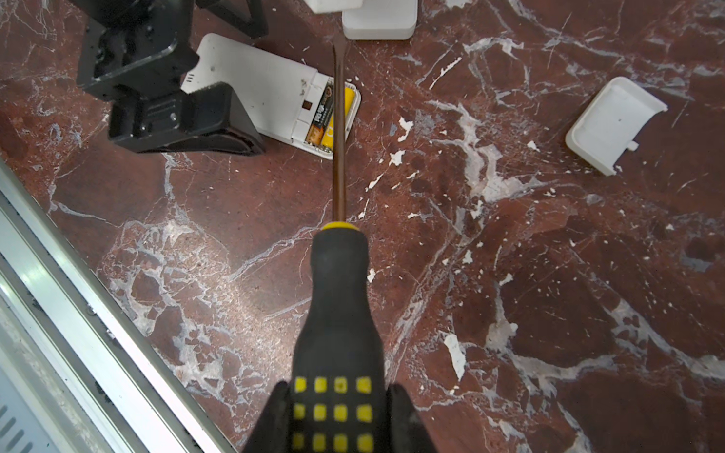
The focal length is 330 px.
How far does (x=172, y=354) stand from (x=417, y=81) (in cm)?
26.2

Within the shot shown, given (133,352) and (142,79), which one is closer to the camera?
(142,79)

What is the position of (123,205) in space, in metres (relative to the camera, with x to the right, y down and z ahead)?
(-0.190, -0.016, 0.245)

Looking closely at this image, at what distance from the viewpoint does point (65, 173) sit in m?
0.248

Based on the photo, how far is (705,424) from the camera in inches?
8.97

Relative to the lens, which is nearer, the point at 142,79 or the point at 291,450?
the point at 291,450

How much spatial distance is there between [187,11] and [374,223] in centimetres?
16.0

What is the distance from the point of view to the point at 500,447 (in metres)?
0.228

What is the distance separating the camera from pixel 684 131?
241mm

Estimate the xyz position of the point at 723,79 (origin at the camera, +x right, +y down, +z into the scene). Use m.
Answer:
(0.244, -0.094, 0.242)

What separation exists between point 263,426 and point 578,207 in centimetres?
24.5

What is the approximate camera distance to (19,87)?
254 millimetres

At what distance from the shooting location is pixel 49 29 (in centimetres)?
25.8

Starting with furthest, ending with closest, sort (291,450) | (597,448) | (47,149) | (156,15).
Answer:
(47,149)
(597,448)
(156,15)
(291,450)

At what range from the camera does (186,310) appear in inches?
9.38

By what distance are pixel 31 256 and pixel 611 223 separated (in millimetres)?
432

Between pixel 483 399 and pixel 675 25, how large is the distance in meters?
0.278

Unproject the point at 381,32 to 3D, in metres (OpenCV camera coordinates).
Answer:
(0.013, -0.132, 0.235)

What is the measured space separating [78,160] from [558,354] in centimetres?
38.3

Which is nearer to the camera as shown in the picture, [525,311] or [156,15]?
[156,15]

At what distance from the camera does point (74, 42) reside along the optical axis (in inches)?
10.09

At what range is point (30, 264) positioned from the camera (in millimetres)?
243

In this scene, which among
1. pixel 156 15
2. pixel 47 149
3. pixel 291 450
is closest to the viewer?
pixel 291 450
